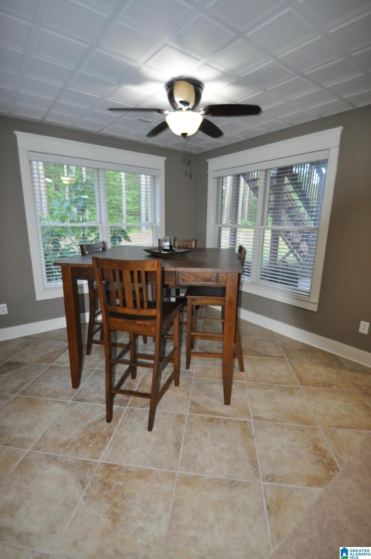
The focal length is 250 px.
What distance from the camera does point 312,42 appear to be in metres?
1.47

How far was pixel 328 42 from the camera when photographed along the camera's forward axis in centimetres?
147

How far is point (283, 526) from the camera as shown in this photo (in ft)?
3.70

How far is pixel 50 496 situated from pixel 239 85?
9.41 feet

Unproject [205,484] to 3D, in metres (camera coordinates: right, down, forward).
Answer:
(0.10, 1.06, 1.31)

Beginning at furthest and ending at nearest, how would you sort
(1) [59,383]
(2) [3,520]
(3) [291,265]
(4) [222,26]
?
(3) [291,265], (1) [59,383], (4) [222,26], (2) [3,520]

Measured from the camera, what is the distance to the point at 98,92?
6.86 feet

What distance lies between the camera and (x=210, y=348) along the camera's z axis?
2.68 m

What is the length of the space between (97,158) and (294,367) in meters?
3.28

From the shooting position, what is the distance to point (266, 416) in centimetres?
177

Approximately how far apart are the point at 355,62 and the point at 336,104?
0.66 m

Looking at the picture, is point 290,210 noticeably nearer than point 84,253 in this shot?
No

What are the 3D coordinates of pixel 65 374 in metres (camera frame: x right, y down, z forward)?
(-1.06, 0.84, 2.24)

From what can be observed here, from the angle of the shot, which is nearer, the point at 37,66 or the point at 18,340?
the point at 37,66

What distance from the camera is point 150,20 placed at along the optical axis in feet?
4.39

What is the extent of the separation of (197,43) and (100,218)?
231cm

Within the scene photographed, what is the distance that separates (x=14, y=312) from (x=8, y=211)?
1.12 meters

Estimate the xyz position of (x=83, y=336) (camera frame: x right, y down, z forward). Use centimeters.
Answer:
(-120, 67, 298)

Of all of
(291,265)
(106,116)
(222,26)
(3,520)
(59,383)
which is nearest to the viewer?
(3,520)

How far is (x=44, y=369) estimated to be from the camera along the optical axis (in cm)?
231

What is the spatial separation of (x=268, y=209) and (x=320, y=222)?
2.46ft

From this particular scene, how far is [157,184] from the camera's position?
12.3 feet

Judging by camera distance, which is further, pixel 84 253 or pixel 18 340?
pixel 18 340
